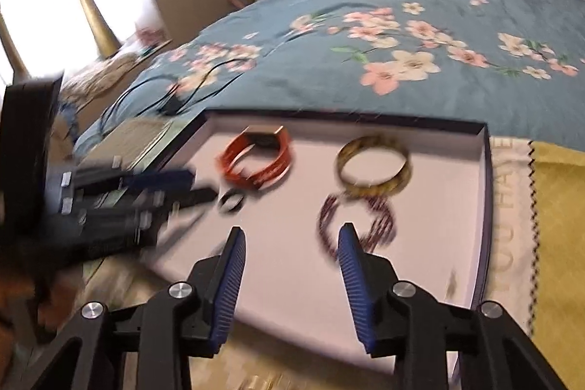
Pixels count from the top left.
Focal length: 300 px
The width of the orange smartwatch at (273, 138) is seven centimetres.
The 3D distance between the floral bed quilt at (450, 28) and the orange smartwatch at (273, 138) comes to sixty-one centimetres.
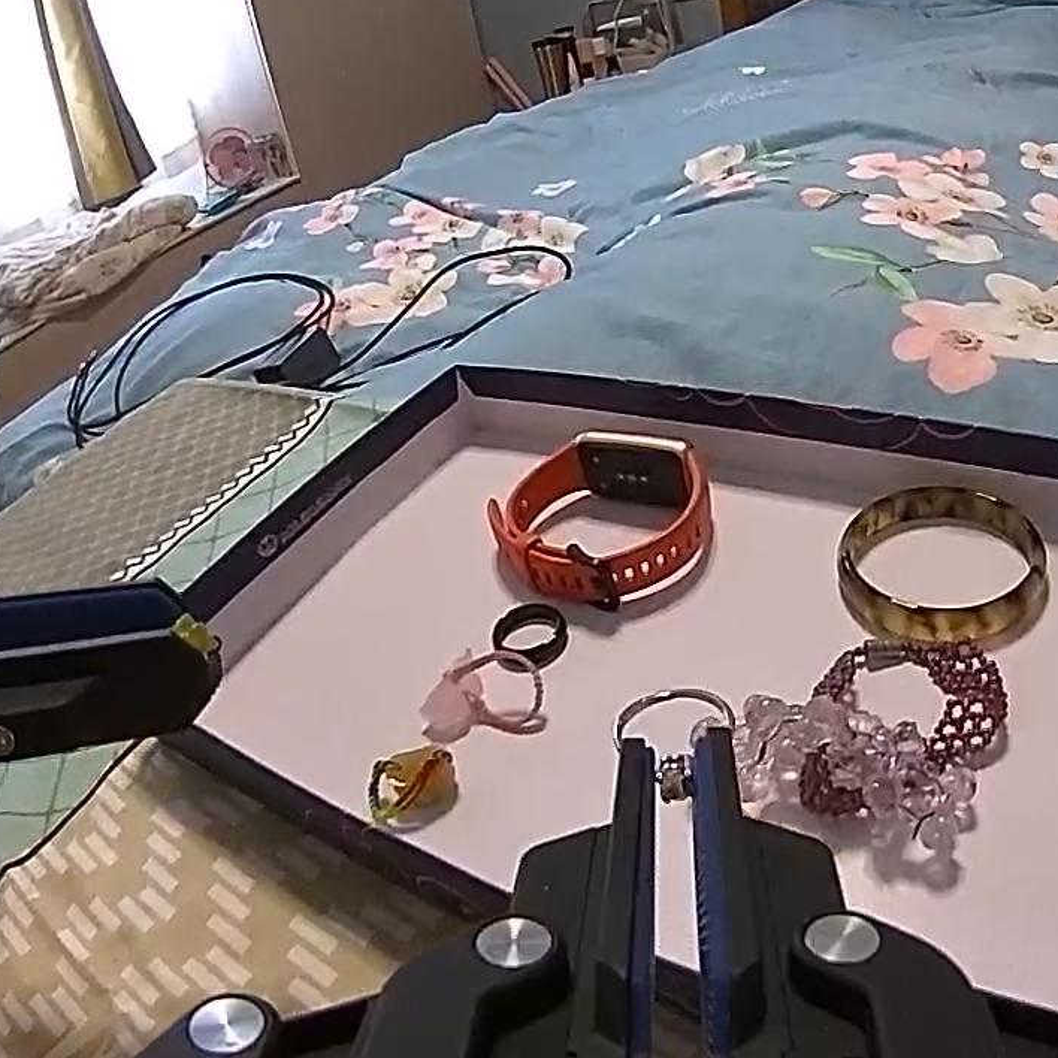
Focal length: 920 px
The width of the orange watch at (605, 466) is seven centimetres.
